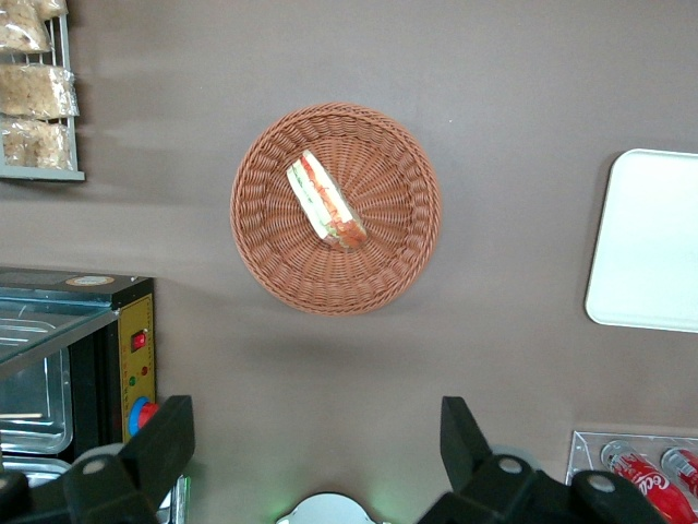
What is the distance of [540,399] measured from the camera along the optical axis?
0.69 meters

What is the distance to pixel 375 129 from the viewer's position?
0.58 m

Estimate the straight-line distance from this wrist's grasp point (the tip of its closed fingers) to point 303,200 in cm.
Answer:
42.6

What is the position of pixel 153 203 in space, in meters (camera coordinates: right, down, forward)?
(-0.306, -0.099, 0.649)

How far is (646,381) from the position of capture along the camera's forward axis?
678 mm

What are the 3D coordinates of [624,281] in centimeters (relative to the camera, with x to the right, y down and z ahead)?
(41.9, 2.1, 64.6)

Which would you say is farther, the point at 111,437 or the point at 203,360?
the point at 203,360

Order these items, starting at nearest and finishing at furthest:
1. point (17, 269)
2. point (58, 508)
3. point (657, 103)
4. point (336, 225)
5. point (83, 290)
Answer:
point (58, 508)
point (336, 225)
point (83, 290)
point (657, 103)
point (17, 269)

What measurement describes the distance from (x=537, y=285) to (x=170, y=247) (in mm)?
574

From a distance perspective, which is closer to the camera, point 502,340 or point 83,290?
point 83,290

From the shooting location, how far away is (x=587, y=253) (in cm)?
64.4

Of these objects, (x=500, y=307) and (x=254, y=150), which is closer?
(x=254, y=150)

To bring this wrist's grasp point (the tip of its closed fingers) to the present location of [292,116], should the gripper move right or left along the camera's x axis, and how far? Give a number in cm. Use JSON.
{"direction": "left", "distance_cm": 6.7}

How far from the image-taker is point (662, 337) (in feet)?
2.18

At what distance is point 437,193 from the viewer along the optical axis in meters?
0.58

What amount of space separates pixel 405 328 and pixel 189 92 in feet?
1.58

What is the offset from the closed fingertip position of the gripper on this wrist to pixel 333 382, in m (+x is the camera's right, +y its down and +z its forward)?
(-0.019, 0.136, 0.530)

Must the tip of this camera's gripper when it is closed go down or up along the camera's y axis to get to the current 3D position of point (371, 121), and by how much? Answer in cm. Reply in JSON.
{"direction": "up", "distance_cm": 24.8}

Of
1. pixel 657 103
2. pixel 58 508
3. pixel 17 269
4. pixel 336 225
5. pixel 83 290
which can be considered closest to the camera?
pixel 58 508

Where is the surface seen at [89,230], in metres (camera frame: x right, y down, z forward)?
(-0.410, -0.057, 0.658)

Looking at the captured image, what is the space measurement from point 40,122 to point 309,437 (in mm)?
622

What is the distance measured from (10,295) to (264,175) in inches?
14.59

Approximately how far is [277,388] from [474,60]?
23.04 inches

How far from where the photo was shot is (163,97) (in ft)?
2.04

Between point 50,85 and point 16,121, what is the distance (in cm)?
6.9

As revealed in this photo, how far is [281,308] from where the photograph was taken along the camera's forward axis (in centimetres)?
67.3

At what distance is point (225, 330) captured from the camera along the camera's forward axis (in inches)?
26.85
